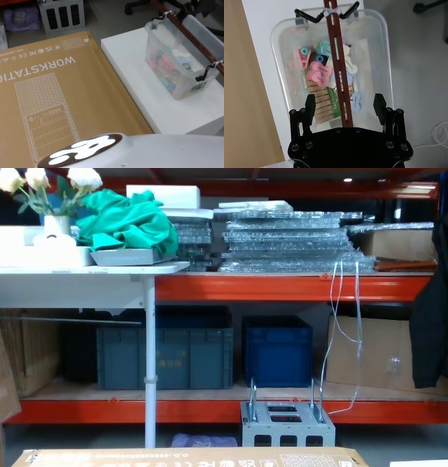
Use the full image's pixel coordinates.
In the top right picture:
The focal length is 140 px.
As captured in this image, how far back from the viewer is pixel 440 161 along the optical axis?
4.162ft

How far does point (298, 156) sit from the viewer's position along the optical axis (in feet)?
0.336

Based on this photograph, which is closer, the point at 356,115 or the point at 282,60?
the point at 282,60

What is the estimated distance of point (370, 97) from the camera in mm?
362

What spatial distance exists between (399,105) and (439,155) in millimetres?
579

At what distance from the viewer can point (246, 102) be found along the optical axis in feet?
1.310

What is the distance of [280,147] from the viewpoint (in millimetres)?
445

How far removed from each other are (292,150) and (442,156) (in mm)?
1651

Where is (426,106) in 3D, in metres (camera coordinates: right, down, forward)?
(0.878, 0.215, 1.303)

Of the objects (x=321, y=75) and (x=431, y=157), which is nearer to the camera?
(x=321, y=75)

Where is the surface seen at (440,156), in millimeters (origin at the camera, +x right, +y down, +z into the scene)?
(960, 667, 1248)

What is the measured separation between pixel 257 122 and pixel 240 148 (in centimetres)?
9.9

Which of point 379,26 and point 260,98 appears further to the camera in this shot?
point 260,98

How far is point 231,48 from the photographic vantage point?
369 mm

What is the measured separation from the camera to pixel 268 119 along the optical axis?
422mm

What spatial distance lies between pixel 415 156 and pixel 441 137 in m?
0.290

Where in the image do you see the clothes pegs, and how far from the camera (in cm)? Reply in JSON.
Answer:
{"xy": [319, 75], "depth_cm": 32.2}

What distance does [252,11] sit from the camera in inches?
13.10

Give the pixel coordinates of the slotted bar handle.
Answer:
(337, 59)
